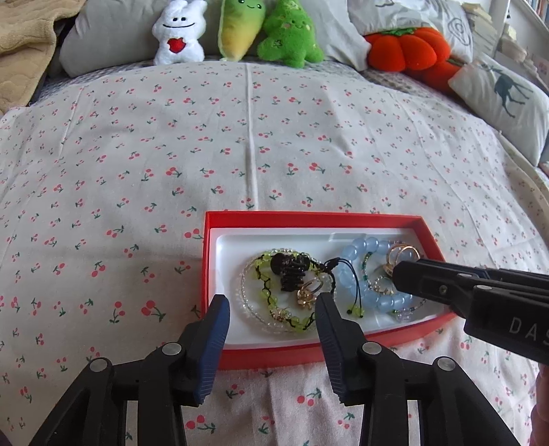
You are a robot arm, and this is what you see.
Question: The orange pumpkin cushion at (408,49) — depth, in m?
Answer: 0.55

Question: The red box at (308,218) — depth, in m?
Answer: 0.18

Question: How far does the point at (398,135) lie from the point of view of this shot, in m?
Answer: 0.37

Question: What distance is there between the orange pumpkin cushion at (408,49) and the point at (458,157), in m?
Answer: 0.46

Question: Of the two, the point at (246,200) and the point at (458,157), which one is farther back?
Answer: point at (458,157)

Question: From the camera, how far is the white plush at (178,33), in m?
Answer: 0.40

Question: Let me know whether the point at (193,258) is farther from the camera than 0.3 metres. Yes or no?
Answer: no

